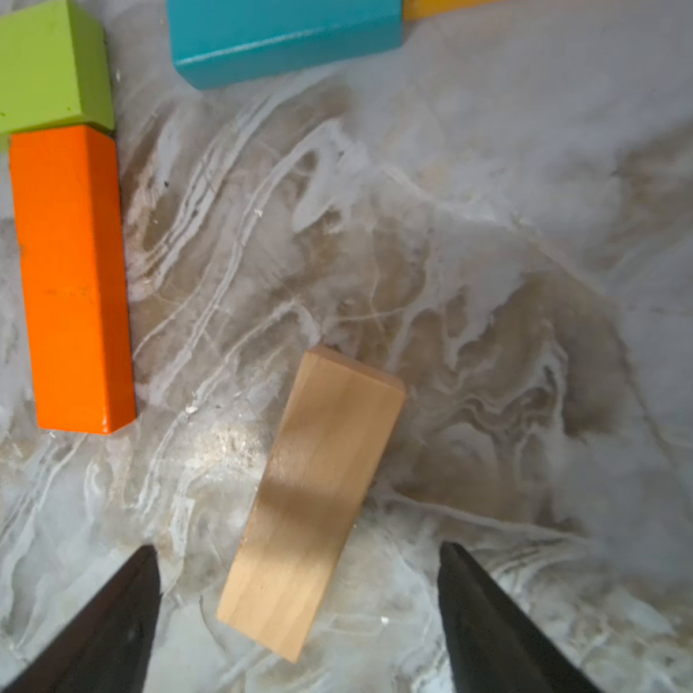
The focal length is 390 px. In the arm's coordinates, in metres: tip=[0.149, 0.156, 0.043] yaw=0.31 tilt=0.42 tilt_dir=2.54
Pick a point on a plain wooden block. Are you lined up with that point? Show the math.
Plain wooden block: at (312, 503)
Going straight down, the gripper lands at: (319, 526)
Offset right in the image ≈ -0.002 m
Offset up in the image ≈ 0.007 m
Image right, in the arm's axes = (cos(yaw), sin(yaw)) = (cos(0.31), sin(0.31)) = (0.952, 0.305)
Image up, in the arm's axes = (-sin(yaw), cos(yaw)) = (-0.305, 0.952)
Move = offset right · image right + offset up · image up = -0.002 · (0.952, 0.305) + 0.007 · (-0.305, 0.952) = (-0.004, 0.006) m
New position = tip + move = (0.149, 0.156) + (-0.004, 0.006) = (0.145, 0.162) m
Length of the move = √((-0.004)² + 0.006²) = 0.007 m
Lined up (within 0.02 m)? 0.007 < 0.02, so yes
